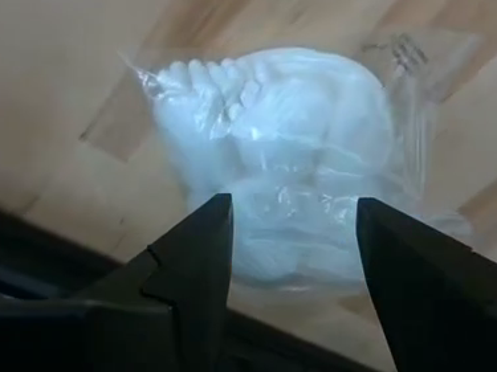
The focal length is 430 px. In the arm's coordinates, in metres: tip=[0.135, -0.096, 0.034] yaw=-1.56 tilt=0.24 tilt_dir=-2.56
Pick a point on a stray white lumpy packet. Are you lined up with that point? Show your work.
Stray white lumpy packet: pixel (281, 134)
Spot straight below the gripper: (282, 169)
Gap right in the picture ≈ -0.001 m
Gap up in the picture ≈ 0.011 m
Picture right, in the arm's axes = (cos(yaw), sin(yaw)) = (cos(-1.56), sin(-1.56)) = (0.011, -1.000)
Picture up, in the arm's axes = (-sin(yaw), cos(yaw)) = (1.000, 0.011)
Move = gap right × picture right + gap up × picture up = -0.001 × (0.011, -1.000) + 0.011 × (1.000, 0.011) = (0.011, 0.001) m
Goal = tip + move = (0.135, -0.096) + (0.011, 0.001) = (0.146, -0.095) m
Length of the move = √(0.011² + 0.001²) = 0.011 m
Lined up (within 0.02 m)? 0.011 < 0.02, so yes
